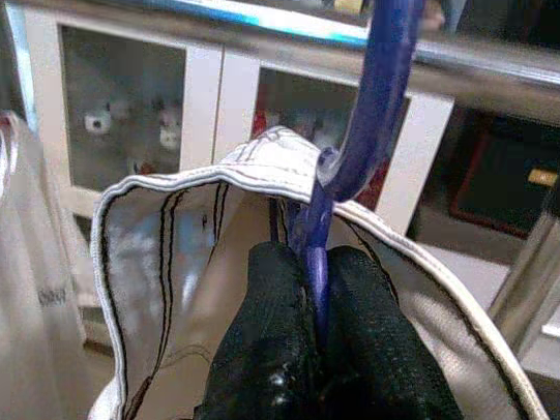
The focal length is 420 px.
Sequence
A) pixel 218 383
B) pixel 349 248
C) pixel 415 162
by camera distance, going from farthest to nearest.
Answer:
pixel 415 162 → pixel 349 248 → pixel 218 383

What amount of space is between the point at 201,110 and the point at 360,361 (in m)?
0.721

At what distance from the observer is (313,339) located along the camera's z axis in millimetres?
69

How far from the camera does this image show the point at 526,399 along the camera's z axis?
0.260 ft

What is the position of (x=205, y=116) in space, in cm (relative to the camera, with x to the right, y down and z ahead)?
(-13.1, -16.5, 74.2)

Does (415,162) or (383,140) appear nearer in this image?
(383,140)

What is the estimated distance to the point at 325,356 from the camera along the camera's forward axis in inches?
2.81

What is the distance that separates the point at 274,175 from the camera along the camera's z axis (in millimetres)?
99

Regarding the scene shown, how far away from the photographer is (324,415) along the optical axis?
6.5 centimetres

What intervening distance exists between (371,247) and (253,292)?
36 mm

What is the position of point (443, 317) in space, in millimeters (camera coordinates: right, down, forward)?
(35, 23, 90)

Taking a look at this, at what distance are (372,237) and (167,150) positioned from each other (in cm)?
84.6

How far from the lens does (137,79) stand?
33.24 inches

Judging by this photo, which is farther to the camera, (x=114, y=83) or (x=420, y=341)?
(x=114, y=83)

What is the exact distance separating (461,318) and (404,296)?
0.013 meters

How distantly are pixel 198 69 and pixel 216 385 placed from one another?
2.327 feet

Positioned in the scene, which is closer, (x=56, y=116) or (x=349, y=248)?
(x=349, y=248)

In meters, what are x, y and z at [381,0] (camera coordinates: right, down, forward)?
(0.014, -0.029, 0.059)

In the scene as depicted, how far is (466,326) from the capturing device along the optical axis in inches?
3.40

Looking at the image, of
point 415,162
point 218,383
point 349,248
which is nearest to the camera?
point 218,383

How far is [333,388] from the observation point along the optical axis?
0.065 meters

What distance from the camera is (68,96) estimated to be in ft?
2.665
